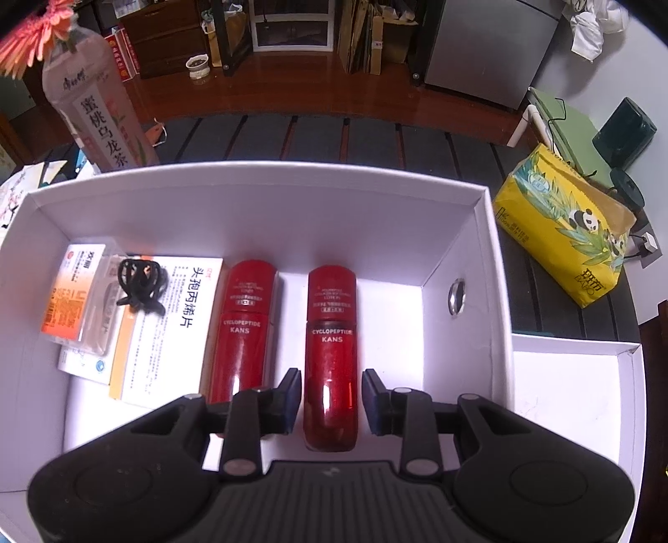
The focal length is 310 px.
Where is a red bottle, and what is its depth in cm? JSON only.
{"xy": [330, 372], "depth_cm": 17.4}
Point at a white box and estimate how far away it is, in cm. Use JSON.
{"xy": [409, 234], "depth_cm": 16.3}
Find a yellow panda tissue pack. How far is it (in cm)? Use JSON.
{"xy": [571, 227], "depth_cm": 19.4}
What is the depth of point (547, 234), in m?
0.214
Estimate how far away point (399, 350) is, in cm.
20.8
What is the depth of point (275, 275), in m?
0.204
